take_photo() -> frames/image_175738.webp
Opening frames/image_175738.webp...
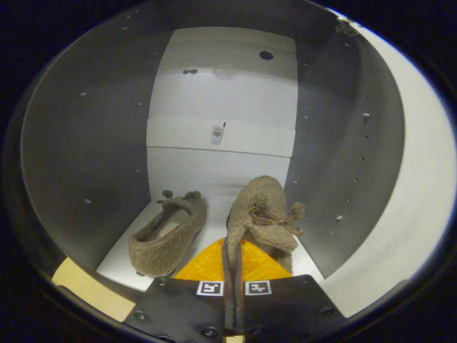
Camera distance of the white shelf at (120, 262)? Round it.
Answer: Roughly 6 inches
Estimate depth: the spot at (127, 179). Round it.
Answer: Roughly 10 inches
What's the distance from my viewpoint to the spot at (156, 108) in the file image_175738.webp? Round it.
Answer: Roughly 12 inches
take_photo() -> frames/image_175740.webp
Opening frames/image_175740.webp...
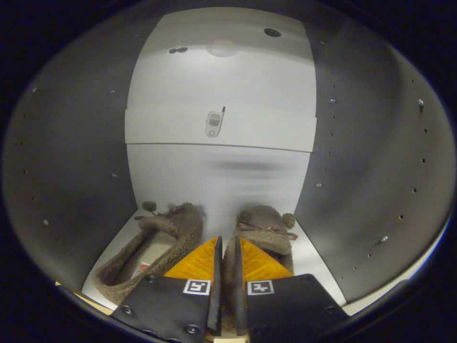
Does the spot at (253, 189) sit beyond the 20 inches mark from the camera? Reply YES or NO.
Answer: NO
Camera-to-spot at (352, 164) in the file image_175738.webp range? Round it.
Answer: Roughly 6 inches
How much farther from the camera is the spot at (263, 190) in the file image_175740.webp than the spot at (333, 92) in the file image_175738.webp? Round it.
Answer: 4 inches
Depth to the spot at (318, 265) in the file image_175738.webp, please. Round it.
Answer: Roughly 7 inches
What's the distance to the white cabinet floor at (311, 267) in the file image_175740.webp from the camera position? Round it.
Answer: Roughly 6 inches
